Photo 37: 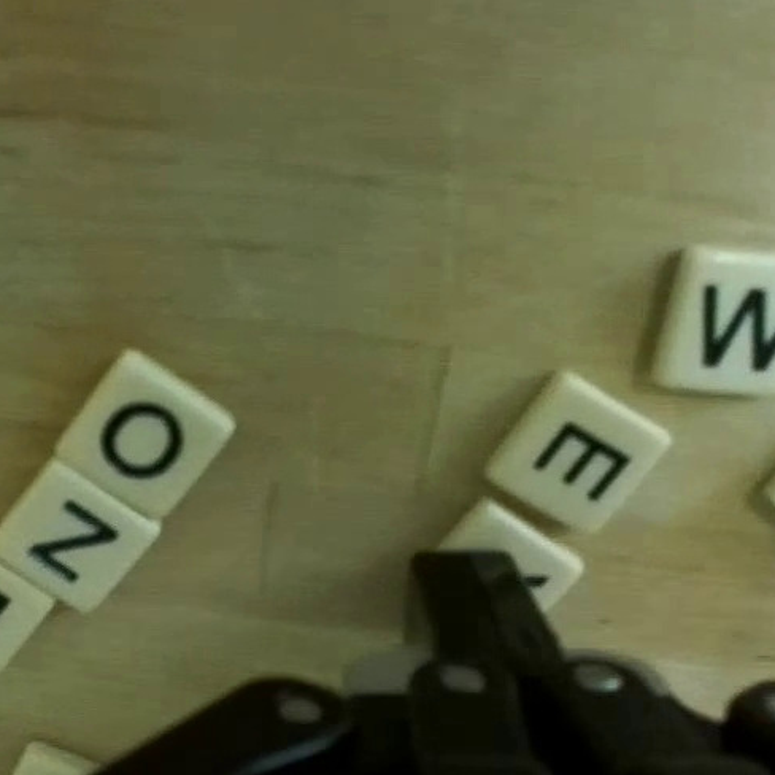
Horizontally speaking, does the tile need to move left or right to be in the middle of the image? right
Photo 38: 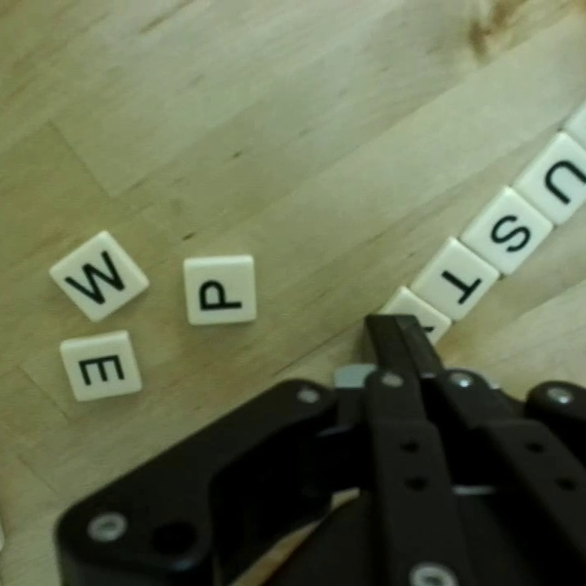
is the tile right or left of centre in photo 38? left
